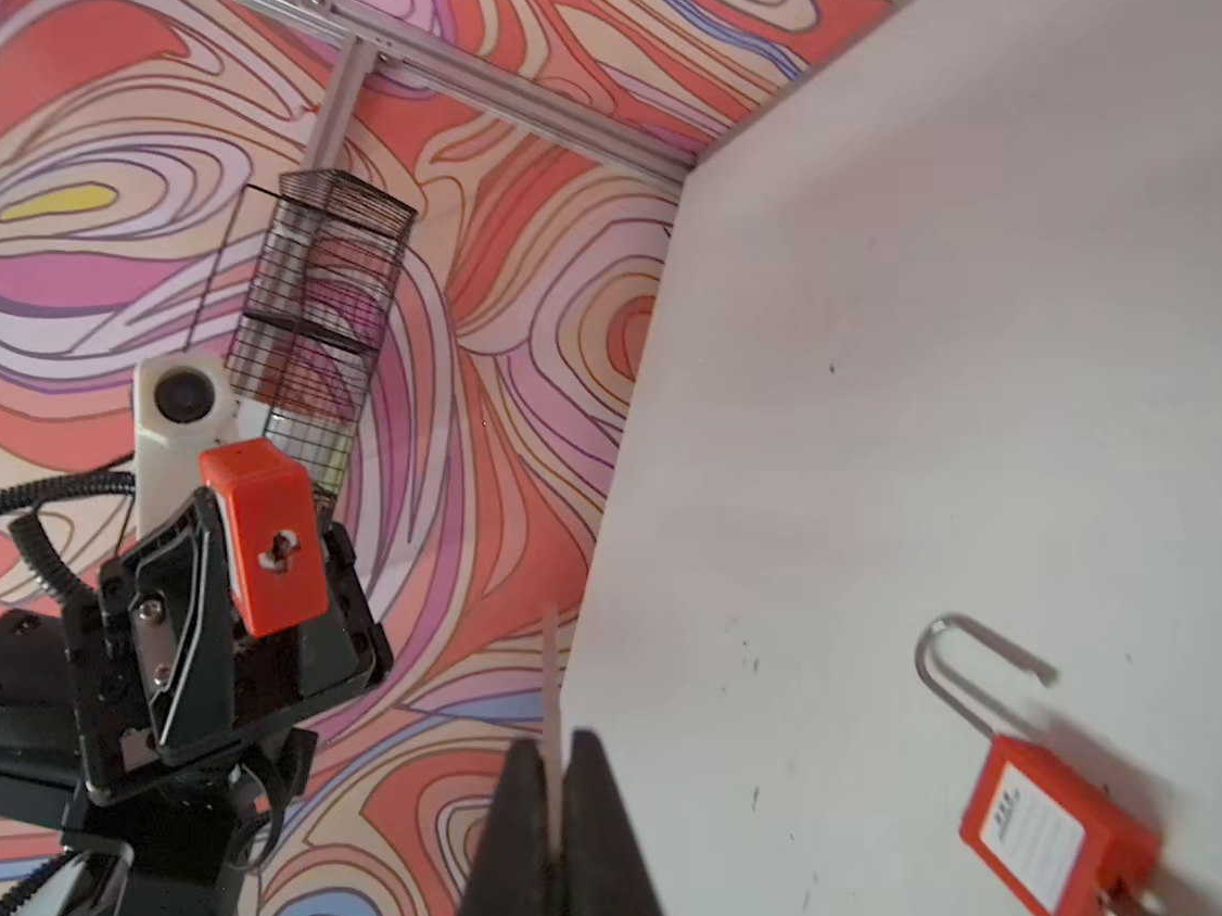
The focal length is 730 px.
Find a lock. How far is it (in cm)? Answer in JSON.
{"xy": [1067, 849], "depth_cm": 22.2}
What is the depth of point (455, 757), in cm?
73.4
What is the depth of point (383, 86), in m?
0.783
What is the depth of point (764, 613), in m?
0.436
